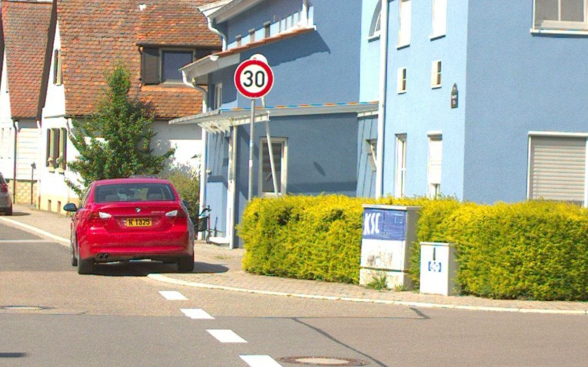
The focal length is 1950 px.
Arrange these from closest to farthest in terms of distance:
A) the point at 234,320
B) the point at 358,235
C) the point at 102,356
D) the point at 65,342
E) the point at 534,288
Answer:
the point at 102,356, the point at 65,342, the point at 234,320, the point at 534,288, the point at 358,235

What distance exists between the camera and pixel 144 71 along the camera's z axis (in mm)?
59830

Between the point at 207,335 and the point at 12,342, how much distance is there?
2211 mm

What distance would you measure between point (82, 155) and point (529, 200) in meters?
35.0

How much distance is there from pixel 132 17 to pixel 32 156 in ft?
43.0

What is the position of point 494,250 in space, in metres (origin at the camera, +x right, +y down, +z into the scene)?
(2.53, 0.84, 24.77)

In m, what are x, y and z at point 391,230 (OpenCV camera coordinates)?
(1.29, 0.62, 26.09)

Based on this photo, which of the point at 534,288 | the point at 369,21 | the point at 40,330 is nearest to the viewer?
the point at 40,330

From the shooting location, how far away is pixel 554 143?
96.7 ft

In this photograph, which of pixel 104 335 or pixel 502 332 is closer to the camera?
pixel 104 335

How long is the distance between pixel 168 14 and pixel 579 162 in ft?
113

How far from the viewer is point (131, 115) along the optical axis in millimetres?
59927

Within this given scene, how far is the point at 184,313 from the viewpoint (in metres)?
21.8

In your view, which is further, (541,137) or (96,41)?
(96,41)

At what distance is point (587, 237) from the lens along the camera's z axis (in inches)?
953

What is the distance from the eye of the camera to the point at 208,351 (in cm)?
1725

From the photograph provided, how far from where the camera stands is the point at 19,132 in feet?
259

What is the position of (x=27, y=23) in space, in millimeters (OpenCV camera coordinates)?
(-10502, -6284, 76552)

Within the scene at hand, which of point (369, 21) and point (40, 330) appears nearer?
point (40, 330)

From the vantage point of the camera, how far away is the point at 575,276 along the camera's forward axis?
2425 cm

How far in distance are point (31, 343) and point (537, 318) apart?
22.1ft

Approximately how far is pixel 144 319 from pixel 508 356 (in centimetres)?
469

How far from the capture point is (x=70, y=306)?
2255 centimetres
